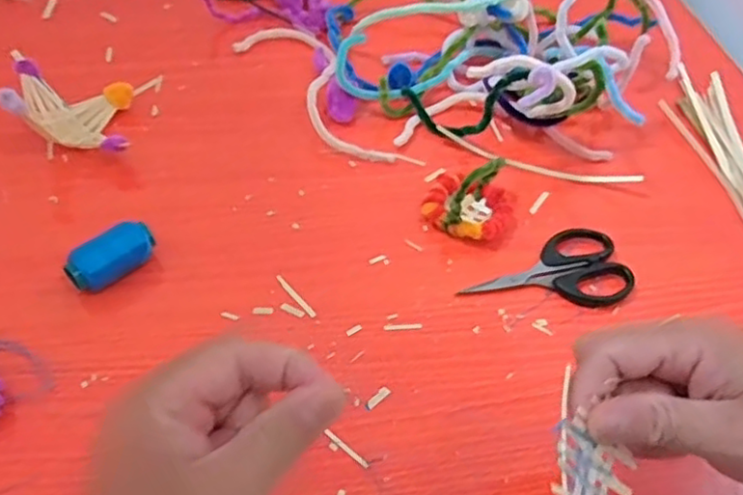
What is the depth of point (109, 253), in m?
0.394
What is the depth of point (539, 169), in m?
0.484
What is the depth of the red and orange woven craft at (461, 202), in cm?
44.2
